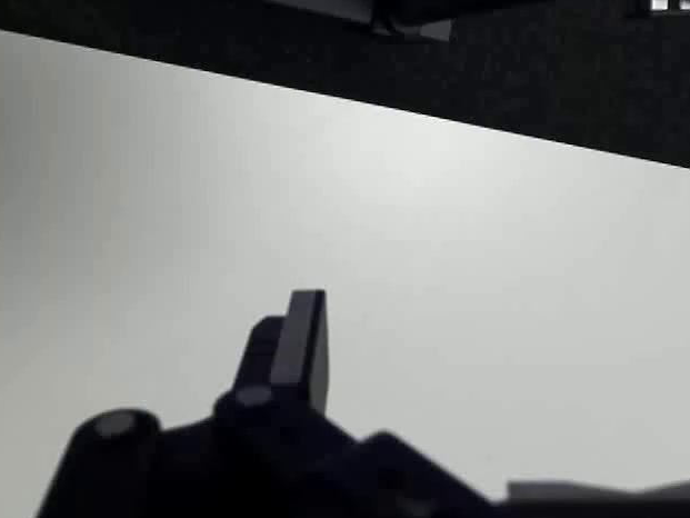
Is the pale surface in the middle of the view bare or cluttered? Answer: It is bare, with nothing resting on its visible middle area.
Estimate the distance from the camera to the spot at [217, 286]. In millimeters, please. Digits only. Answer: 496
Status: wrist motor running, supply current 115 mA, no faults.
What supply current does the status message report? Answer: 115 mA
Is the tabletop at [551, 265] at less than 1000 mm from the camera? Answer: yes
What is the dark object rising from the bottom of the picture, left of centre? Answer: It is part of the gripper, with a flat-sided finger pointing upward.
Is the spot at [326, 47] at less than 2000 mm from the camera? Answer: yes
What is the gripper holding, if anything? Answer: Nothing that can be seen
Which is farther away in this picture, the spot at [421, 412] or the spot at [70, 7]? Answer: spot at [70, 7]
